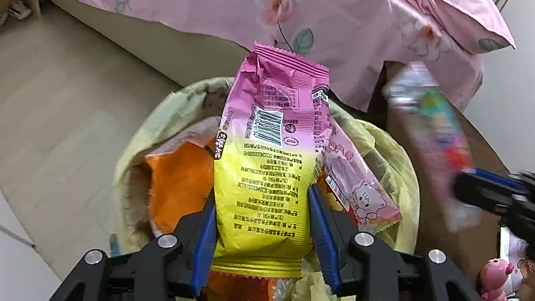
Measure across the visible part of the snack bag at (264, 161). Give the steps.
Actual size ≈ 5.1 cm
Edge pixels: (214, 153), (320, 171)
Apparent size = √((320 − 214)² + (171 − 153)²) = 108 px
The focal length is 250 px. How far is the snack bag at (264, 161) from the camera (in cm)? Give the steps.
Depth = focal length × actual size / apparent size = 250 × 5.1 / 108 = 11.8 cm
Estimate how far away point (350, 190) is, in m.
0.170
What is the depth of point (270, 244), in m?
0.101
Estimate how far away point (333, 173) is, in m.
0.177
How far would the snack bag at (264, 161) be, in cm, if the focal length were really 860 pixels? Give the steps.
Depth = focal length × actual size / apparent size = 860 × 5.1 / 108 = 40.6 cm
